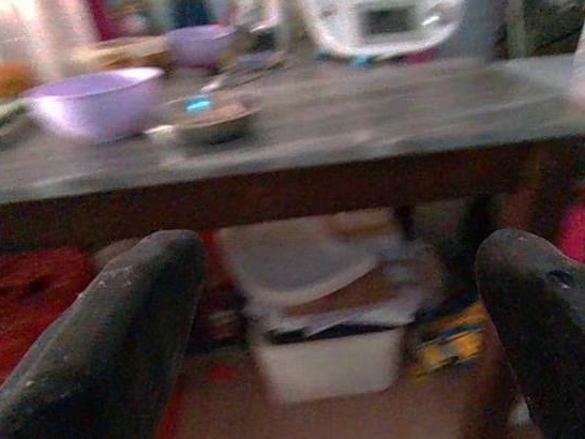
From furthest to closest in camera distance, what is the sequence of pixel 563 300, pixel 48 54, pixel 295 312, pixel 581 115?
pixel 295 312 → pixel 48 54 → pixel 581 115 → pixel 563 300

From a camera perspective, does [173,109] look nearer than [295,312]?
Yes

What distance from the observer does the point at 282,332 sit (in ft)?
2.88

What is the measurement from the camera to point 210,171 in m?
0.44

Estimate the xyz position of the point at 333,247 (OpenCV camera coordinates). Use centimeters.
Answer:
(9.8, 6.4, 100.0)

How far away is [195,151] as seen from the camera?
0.47m

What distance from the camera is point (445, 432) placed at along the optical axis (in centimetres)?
88.7

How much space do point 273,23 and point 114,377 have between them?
3.217ft

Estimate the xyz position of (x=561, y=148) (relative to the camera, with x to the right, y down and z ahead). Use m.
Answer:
(0.289, -0.077, 0.447)

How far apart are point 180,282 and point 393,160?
383 mm

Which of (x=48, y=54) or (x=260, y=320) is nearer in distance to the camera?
(x=48, y=54)

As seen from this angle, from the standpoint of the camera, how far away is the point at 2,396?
59 mm

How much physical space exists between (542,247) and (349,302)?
2.763 ft

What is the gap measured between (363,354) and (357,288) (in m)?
0.14

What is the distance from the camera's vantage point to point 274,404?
100.1 centimetres

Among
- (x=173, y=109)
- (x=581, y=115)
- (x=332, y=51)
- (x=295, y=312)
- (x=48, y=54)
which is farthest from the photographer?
(x=295, y=312)

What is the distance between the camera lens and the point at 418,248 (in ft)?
3.33

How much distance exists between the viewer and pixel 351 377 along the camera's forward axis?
36.81 inches

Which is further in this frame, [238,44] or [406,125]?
[238,44]

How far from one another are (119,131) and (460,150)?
1.255 ft

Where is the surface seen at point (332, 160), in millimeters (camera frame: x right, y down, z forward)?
(42, -61, 438)

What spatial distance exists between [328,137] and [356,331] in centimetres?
52.5

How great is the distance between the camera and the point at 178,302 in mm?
87
